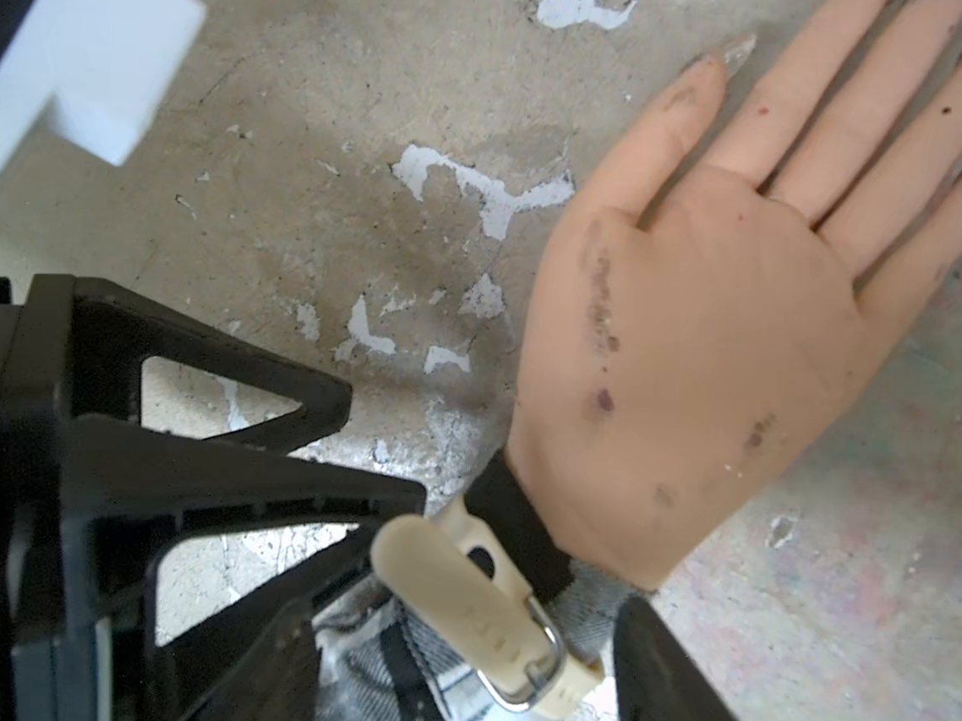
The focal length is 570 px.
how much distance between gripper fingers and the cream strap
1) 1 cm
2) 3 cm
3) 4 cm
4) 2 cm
3
